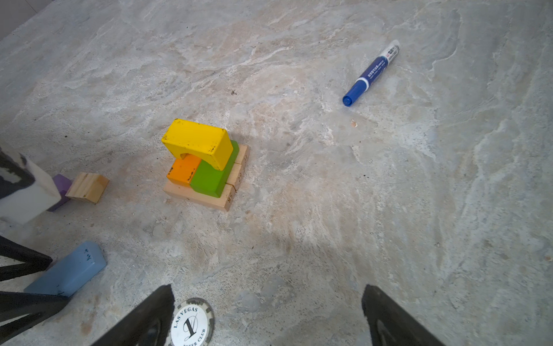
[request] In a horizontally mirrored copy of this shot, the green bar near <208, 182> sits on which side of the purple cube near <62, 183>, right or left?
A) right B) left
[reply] B
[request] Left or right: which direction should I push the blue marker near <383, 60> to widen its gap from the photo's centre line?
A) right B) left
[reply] A
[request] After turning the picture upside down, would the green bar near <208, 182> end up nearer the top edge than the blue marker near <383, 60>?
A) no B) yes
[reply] B
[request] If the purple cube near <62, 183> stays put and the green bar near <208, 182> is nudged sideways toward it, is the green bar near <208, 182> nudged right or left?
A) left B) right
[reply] A
